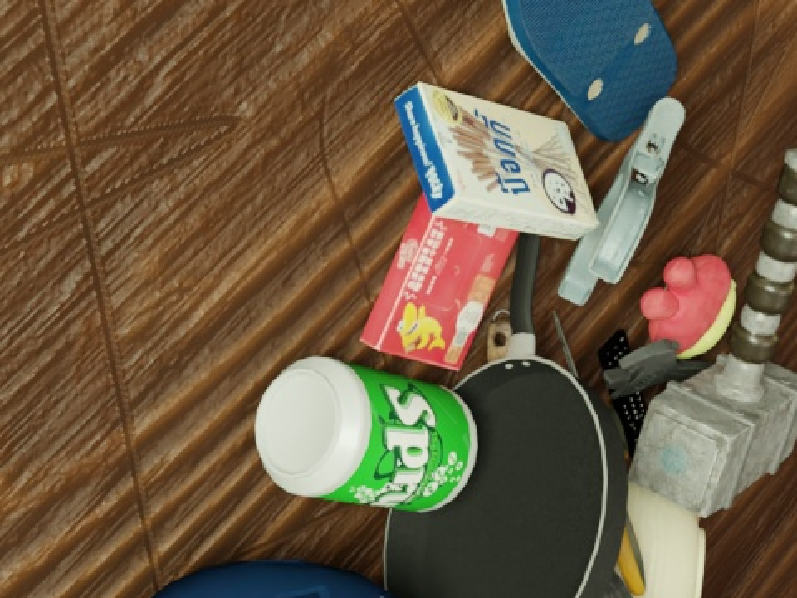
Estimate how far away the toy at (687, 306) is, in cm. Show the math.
Edges: (688, 257), (689, 359)
Real size across the line of sight ≈ 8.4 cm
Size in pixels = sqrt((689 - 688)^2 + (359 - 257)^2) = 102 px
Focal length ≈ 1520 px
Distance = focal length * real size / size in pixels = 1520 * 8.4 / 102 = 125.2 cm
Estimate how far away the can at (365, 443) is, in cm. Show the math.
Edges: (255, 416), (476, 454)
Real size across the line of sight ≈ 14.6 cm
Size in pixels = sqrt((476 - 255)^2 + (454 - 416)^2) = 224 px
Distance = focal length * real size / size in pixels = 1520 * 14.6 / 224 = 99.1 cm
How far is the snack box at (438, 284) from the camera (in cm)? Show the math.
Edges: (466, 223), (408, 360)
Real size across the line of sight ≈ 10.0 cm
Size in pixels = sqrt((466 - 408)^2 + (360 - 223)^2) = 149 px
Distance = focal length * real size / size in pixels = 1520 * 10.0 / 149 = 102.0 cm
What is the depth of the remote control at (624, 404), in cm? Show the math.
Edges: (607, 337), (635, 446)
Real size across the line of sight ≈ 9.4 cm
Size in pixels = sqrt((635 - 607)^2 + (446 - 337)^2) = 113 px
Distance = focal length * real size / size in pixels = 1520 * 9.4 / 113 = 126.4 cm
